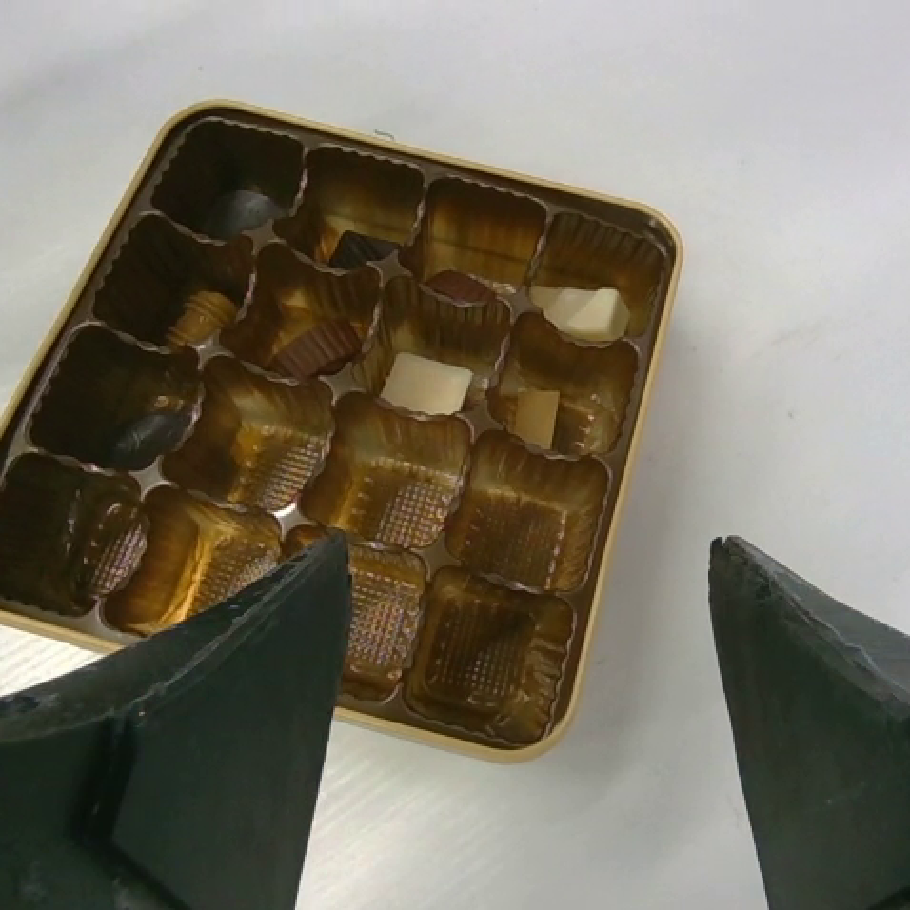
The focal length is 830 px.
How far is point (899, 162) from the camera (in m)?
0.358
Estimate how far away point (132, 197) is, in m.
0.264
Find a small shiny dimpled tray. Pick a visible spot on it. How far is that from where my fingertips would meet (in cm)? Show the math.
Where the fingertips would meet: pixel (527, 553), depth ≈ 15.0 cm
Small shiny dimpled tray: pixel (347, 356), depth ≈ 27.2 cm
Forward = object depth − fingertip depth = 27.2 − 15.0 = 12.2 cm
Right of the fingertips ≈ -6.1 cm
Down from the fingertips ≈ -5.1 cm
Distance = √(forward² + right² + down²) = √(12.2² + (-6.1)² + (-5.1)²) = 14.6 cm
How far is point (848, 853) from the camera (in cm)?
8.3
